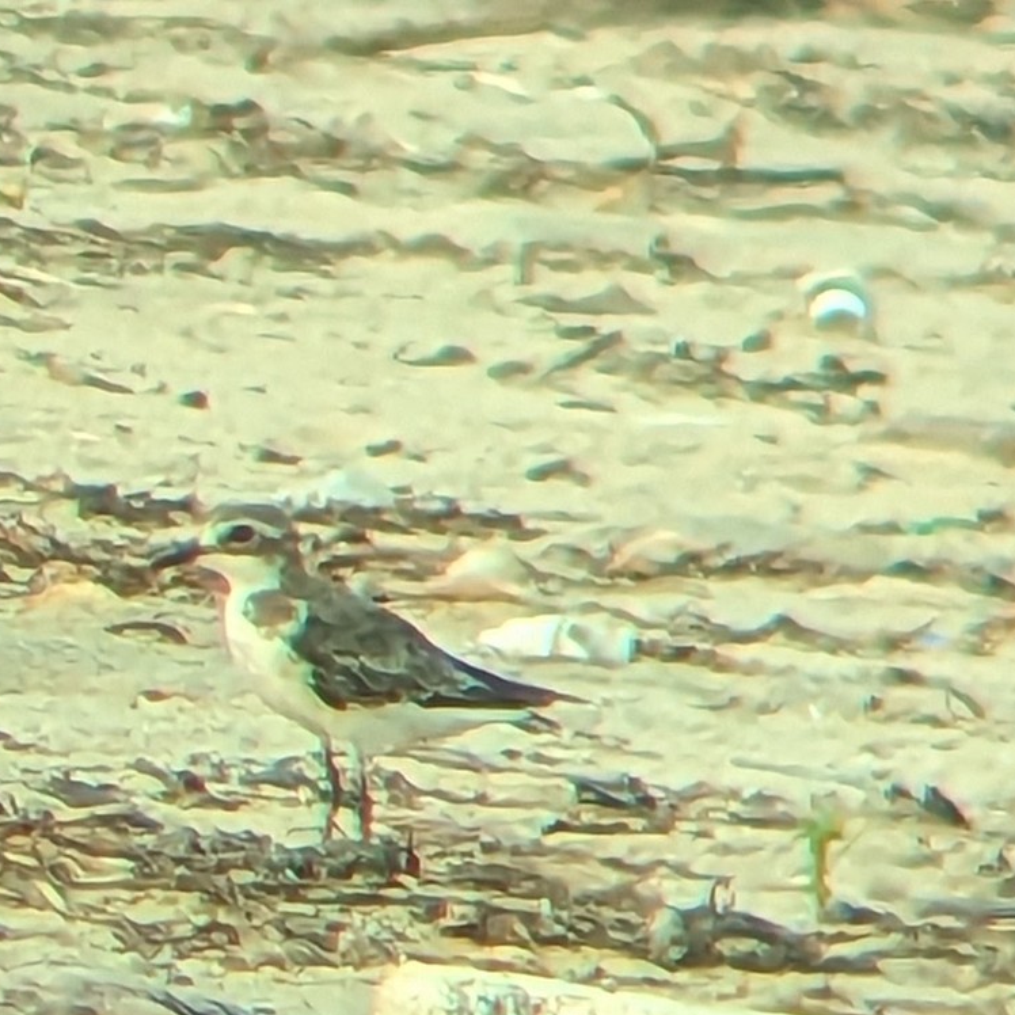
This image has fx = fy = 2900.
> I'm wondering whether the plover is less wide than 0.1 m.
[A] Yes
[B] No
A
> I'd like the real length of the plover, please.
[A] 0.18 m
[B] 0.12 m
A
